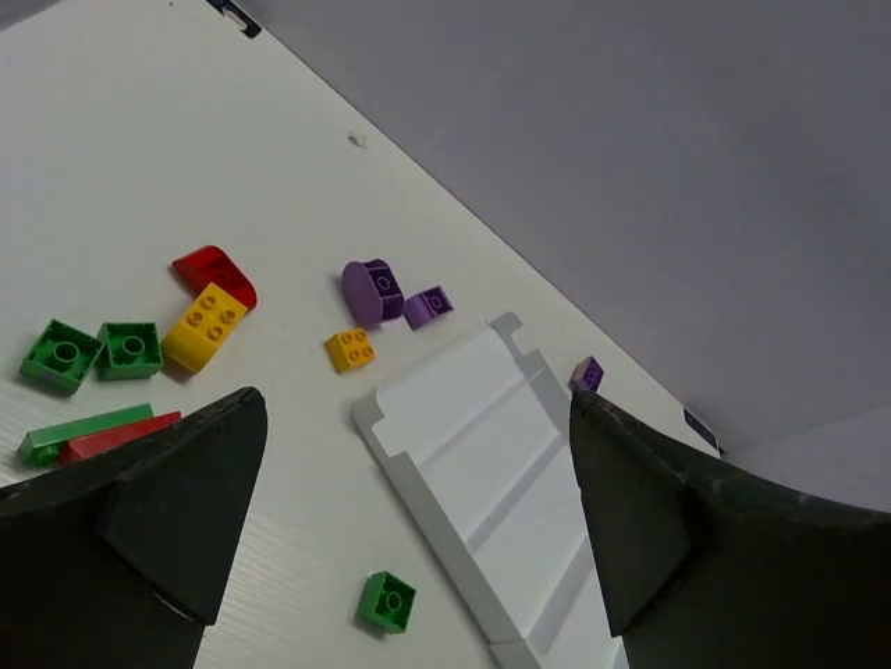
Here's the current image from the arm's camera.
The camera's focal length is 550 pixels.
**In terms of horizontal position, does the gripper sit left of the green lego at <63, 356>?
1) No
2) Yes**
1

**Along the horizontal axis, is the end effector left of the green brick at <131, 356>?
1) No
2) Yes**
1

